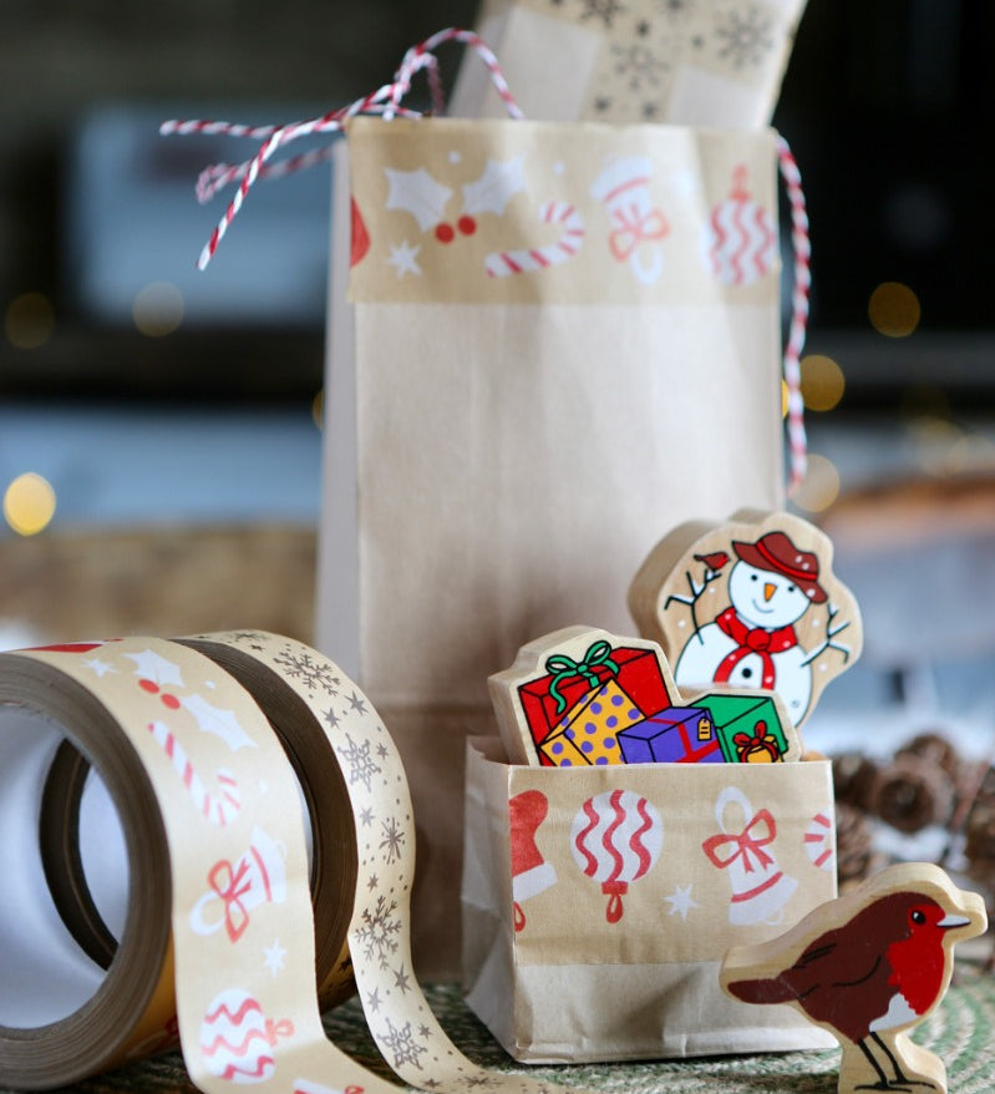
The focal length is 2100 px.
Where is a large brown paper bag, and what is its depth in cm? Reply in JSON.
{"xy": [528, 404], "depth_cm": 57.3}
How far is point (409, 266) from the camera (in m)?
0.567
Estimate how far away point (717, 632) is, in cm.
53.7
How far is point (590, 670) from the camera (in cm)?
50.5
